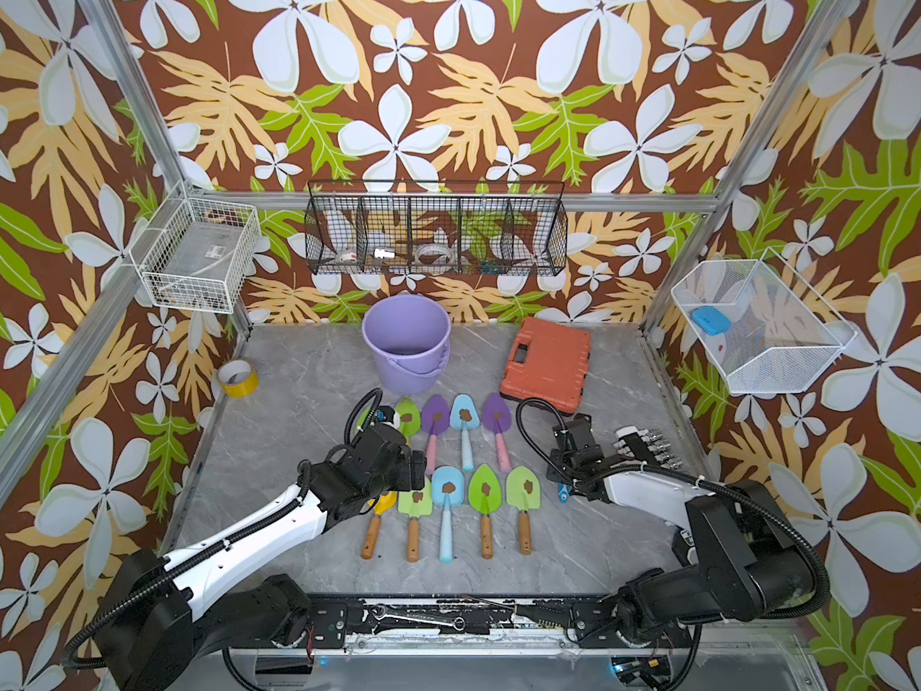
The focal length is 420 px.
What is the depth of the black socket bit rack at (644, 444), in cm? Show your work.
Edges: (615, 436), (674, 453)
Real size ≈ 13.4 cm
Size in pixels = √((674 - 615)² + (453 - 436)²) = 61 px
Distance = focal length · real size / size in pixels = 420 · 13.4 / 61 = 92.3 cm
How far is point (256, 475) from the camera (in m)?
0.94
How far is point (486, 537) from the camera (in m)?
0.83
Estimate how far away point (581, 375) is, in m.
1.06
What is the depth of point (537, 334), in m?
1.13
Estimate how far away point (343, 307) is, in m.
1.22
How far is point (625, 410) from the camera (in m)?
1.05
